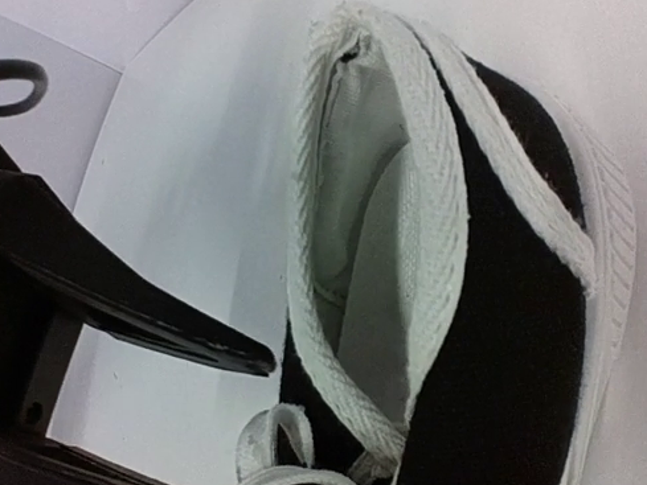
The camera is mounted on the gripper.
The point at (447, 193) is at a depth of 6 cm.
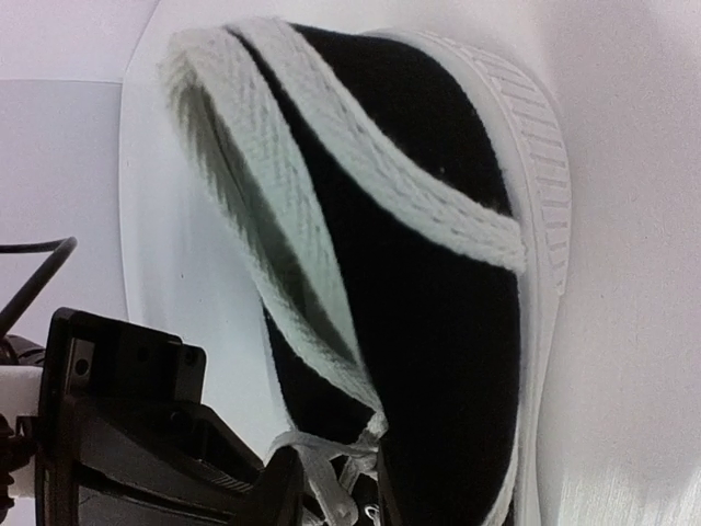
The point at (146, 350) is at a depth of 14 cm.
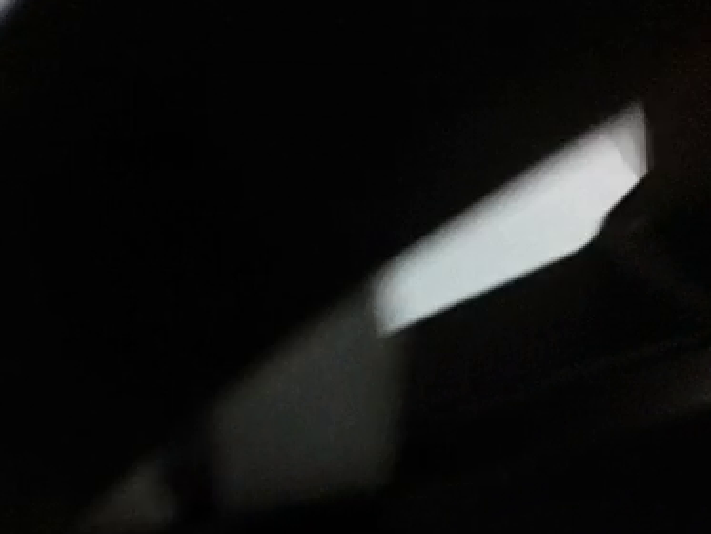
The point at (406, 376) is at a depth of 4 cm.
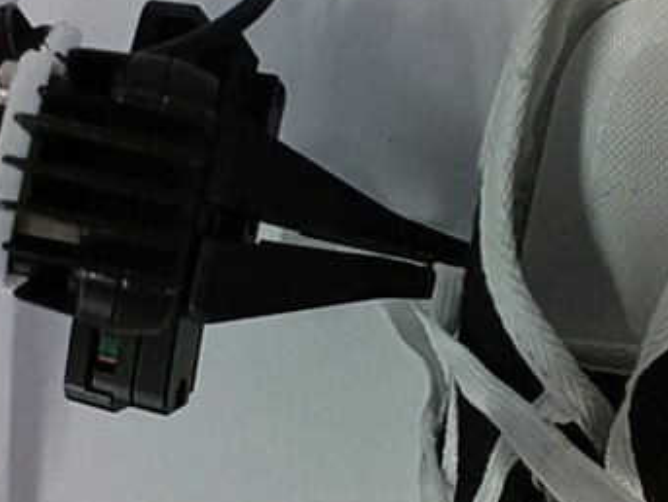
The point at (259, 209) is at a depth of 15 cm.
